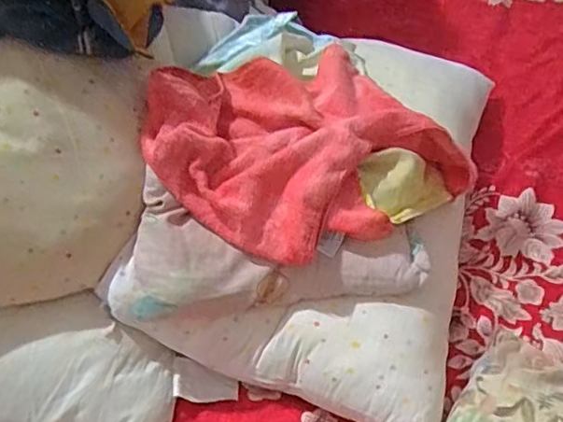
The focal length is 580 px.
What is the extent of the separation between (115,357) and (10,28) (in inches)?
14.21

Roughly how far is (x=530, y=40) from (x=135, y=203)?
0.859m

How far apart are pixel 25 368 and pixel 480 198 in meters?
0.633

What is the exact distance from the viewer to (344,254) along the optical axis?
0.627 m

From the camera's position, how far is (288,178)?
61.8 cm

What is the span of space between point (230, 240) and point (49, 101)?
0.784 ft

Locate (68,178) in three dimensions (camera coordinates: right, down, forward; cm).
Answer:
(-22.2, -3.4, 60.4)

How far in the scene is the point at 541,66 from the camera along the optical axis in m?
1.058

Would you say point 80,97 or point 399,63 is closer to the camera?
point 80,97

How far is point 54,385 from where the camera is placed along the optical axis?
60.4 cm

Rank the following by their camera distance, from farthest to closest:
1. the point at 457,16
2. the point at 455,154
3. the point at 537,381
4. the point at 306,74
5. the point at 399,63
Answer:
the point at 457,16 > the point at 399,63 > the point at 306,74 > the point at 455,154 > the point at 537,381

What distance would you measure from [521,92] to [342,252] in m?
0.578

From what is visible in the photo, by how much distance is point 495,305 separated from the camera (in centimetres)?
72.0

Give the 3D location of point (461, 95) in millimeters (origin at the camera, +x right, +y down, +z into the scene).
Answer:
(271, -174, 872)

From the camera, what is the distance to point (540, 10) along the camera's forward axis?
1.184 metres

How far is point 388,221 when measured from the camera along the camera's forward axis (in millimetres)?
627

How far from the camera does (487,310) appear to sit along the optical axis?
715 mm

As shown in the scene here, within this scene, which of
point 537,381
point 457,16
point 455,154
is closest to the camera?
point 537,381

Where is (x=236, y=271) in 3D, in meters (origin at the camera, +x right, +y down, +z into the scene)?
(-0.047, 0.064, 0.611)

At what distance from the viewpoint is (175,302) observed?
1.983ft

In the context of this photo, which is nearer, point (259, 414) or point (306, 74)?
point (259, 414)

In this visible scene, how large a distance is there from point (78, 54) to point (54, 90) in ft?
0.153
